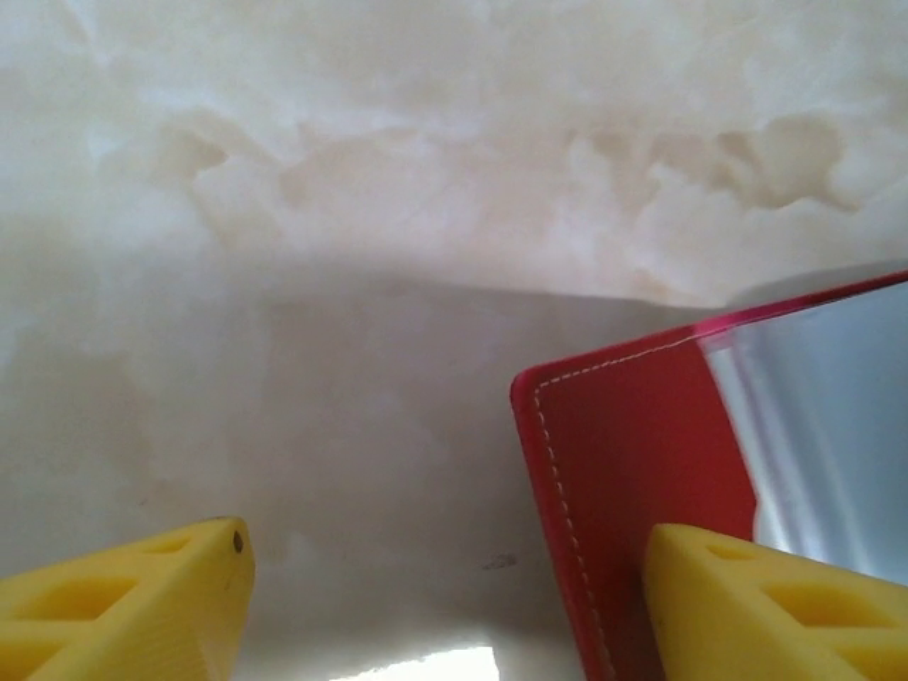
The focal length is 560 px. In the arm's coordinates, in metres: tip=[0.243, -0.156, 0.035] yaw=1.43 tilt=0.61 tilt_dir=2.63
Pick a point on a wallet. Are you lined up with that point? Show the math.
Wallet: at (752, 424)
Where the gripper would land if lowered straight down: (417, 517)
Gap right in the image: about 0.080 m
Gap up in the image: about 0.019 m
Image right, in the arm's axes = (cos(yaw), sin(yaw)) = (cos(1.43), sin(1.43)) = (0.140, 0.990)
Image up, in the arm's axes = (-sin(yaw), cos(yaw)) = (-0.990, 0.140)
Move = gap right * image right + gap up * image up = 0.080 * (0.140, 0.990) + 0.019 * (-0.990, 0.140) = (-0.008, 0.082) m
Goal = tip + move = (0.243, -0.156) + (-0.008, 0.082) = (0.235, -0.074) m
Length of the move = sqrt((-0.008)^2 + 0.082^2) = 0.082 m
Lined up (within 0.02 m)? 0.082 >= 0.02, so no
